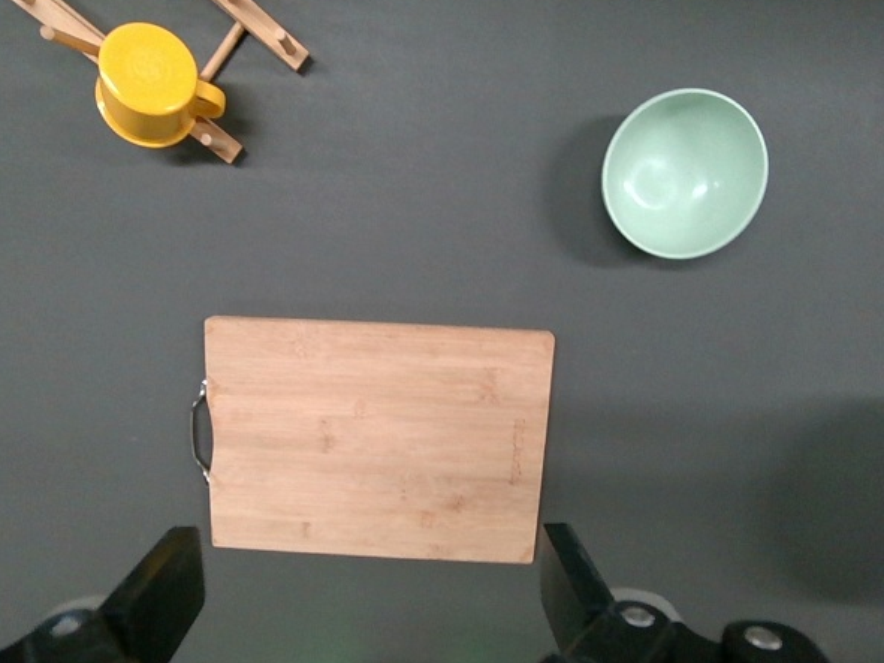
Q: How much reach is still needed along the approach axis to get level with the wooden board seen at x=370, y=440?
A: 402 millimetres
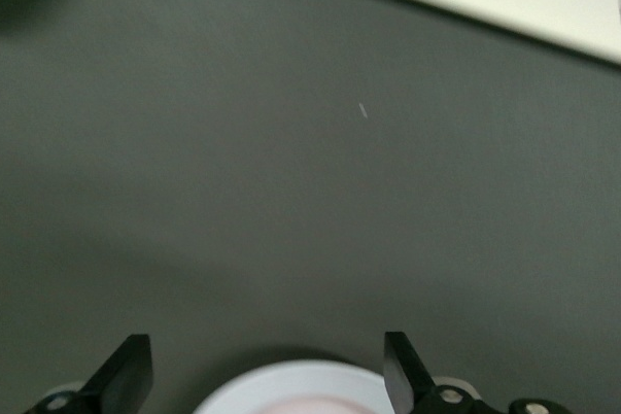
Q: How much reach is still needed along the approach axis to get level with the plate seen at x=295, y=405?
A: 147 millimetres
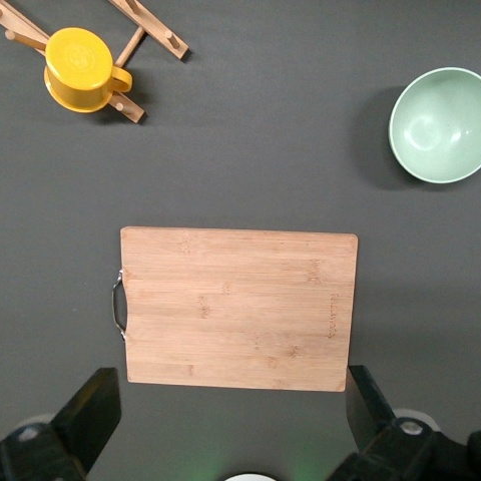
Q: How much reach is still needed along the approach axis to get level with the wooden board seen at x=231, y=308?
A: 396 millimetres
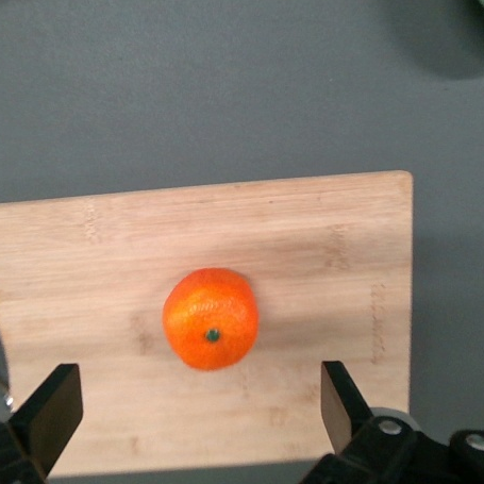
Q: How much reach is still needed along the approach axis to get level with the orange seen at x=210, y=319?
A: 103 millimetres
